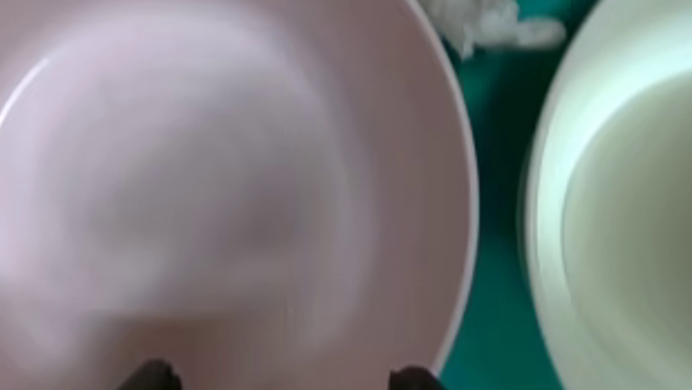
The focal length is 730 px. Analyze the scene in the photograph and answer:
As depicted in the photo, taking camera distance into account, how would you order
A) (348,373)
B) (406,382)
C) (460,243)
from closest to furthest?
(406,382)
(460,243)
(348,373)

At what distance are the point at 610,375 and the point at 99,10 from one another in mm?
122

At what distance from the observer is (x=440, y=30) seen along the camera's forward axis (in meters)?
0.139

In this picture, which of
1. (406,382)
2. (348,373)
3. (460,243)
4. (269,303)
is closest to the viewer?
(406,382)

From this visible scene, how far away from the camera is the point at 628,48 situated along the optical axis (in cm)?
13.6

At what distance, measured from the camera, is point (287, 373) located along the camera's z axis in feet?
0.510

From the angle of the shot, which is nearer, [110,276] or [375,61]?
[375,61]

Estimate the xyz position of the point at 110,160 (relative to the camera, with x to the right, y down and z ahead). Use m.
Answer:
(-0.053, -0.008, 0.160)

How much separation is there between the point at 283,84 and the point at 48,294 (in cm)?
7.1

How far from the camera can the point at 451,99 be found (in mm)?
117

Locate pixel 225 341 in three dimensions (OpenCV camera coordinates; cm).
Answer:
(-2.7, 3.2, 16.1)

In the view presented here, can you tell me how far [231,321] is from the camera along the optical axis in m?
0.161

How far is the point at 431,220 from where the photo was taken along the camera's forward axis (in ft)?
0.429

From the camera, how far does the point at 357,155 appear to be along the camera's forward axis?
0.157 m

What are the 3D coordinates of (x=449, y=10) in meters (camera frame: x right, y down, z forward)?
(0.019, -0.034, 0.134)

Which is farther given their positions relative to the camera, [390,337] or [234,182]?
[234,182]

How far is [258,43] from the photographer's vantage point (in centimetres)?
16.0

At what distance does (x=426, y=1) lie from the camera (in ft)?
0.449

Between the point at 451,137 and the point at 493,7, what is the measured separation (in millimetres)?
26

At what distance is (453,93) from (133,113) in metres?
0.079

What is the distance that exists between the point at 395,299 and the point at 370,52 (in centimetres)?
4.6

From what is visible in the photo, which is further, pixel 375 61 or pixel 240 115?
pixel 240 115

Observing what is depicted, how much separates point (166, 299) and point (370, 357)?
5.1 centimetres
